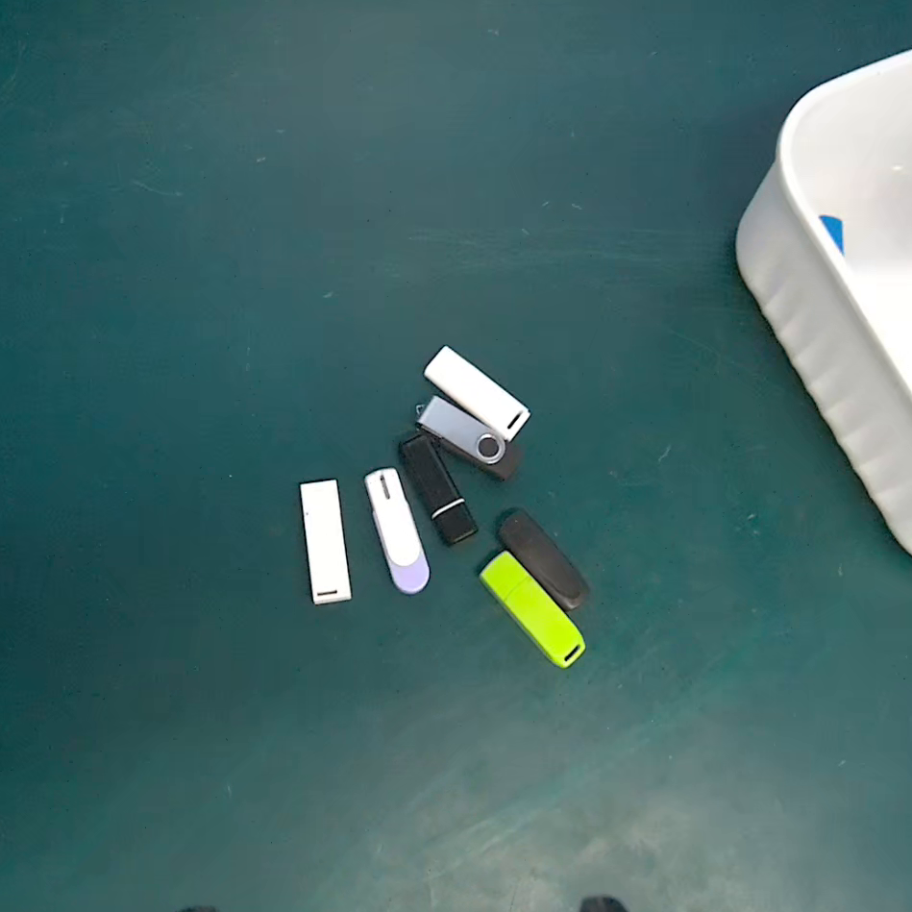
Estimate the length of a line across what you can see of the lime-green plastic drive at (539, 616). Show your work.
Physical span ≈ 5.8 cm
Endpoints: (491, 561), (577, 659)
Apparent span = sqrt((577 - 491)^2 + (659 - 561)^2) = 130 px
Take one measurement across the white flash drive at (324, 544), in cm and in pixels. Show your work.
Physical span ≈ 5.5 cm
Endpoints: (317, 482), (332, 602)
Apparent span = sqrt((332 - 317)^2 + (602 - 482)^2) = 121 px
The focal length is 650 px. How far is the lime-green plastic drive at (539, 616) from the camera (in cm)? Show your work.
Distance = focal length * physical span / apparent span = 650 * 5.8 / 130 = 29.0 cm
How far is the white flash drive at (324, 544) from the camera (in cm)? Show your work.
Distance = focal length * physical span / apparent span = 650 * 5.5 / 121 = 29.5 cm
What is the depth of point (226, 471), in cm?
31.7
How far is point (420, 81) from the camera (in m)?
0.37
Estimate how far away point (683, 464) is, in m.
0.33
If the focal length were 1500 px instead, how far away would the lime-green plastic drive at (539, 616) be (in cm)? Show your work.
Distance = focal length * physical span / apparent span = 1500 * 5.8 / 130 = 66.9 cm
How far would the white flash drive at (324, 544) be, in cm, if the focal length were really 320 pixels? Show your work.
Distance = focal length * physical span / apparent span = 320 * 5.5 / 121 = 14.5 cm
